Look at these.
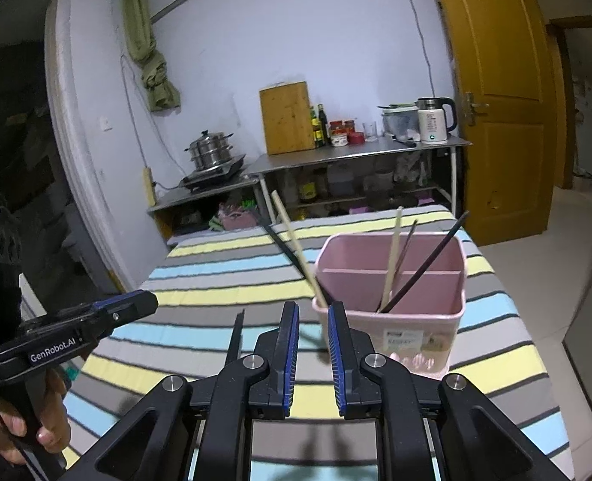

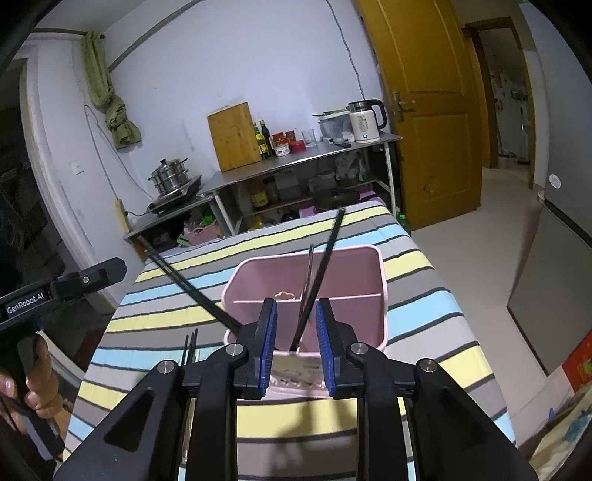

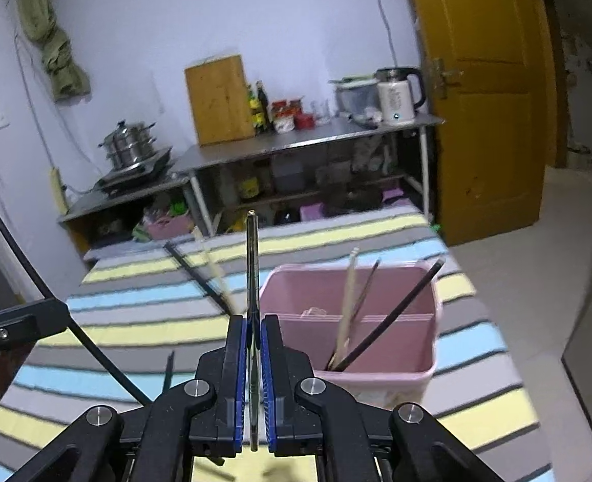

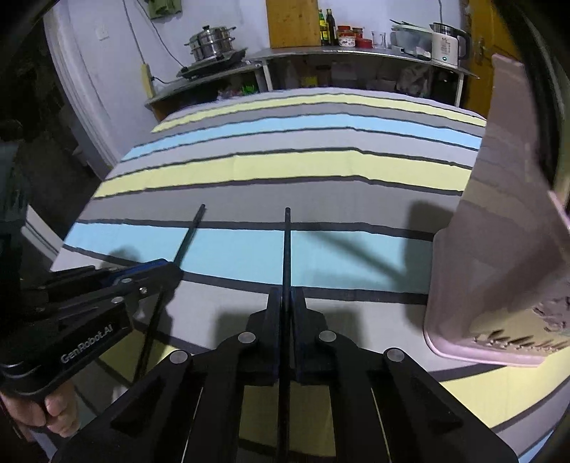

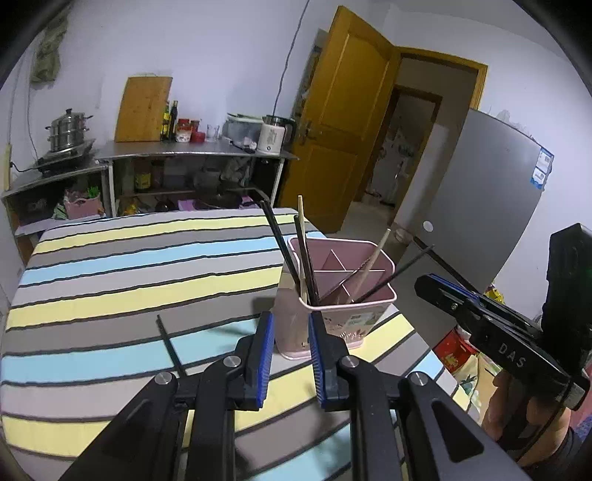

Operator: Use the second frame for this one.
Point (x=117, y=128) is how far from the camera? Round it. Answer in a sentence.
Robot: Point (x=117, y=128) appears at a camera distance of 114 cm.
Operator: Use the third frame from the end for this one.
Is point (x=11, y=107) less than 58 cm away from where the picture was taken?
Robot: no
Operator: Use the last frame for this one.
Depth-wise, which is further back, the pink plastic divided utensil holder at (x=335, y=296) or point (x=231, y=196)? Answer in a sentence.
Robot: Looking at the pink plastic divided utensil holder at (x=335, y=296) and point (x=231, y=196), the one further back is point (x=231, y=196).
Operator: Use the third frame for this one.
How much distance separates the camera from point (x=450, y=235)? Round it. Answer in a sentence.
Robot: Along the camera's viewing axis, point (x=450, y=235) is 157 cm out.
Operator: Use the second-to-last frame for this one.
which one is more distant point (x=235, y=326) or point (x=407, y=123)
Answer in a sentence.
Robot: Of point (x=235, y=326) and point (x=407, y=123), the one sitting further away is point (x=407, y=123).
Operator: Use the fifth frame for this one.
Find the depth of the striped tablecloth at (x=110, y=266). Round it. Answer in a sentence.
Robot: From where the picture was taken, the striped tablecloth at (x=110, y=266) is about 32 cm away.
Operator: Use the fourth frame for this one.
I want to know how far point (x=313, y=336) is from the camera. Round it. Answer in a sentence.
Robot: Point (x=313, y=336) is at a depth of 8 cm.
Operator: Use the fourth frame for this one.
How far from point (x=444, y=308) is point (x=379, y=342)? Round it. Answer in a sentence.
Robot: Taking depth into account, point (x=379, y=342) and point (x=444, y=308) are 4 cm apart.
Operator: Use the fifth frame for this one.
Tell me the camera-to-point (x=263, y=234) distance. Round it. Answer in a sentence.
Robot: The estimated depth of point (x=263, y=234) from the camera is 55 cm.
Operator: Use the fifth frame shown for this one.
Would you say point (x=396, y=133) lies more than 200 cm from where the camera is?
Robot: yes
